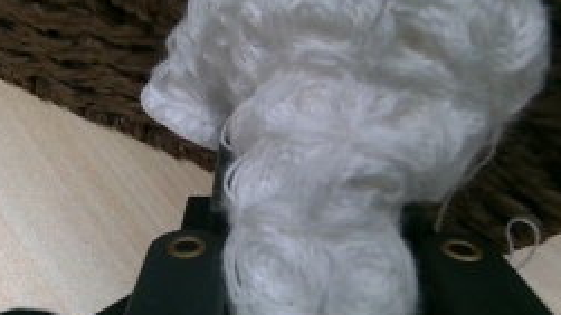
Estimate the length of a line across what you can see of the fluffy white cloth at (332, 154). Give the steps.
Real span ≈ 5.5 cm
Edges: (146, 89), (446, 195)
Span in pixels = √((446 - 146)² + (195 - 89)²) = 318 px
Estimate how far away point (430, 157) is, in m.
0.065
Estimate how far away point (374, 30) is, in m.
0.061
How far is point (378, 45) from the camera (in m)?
0.063
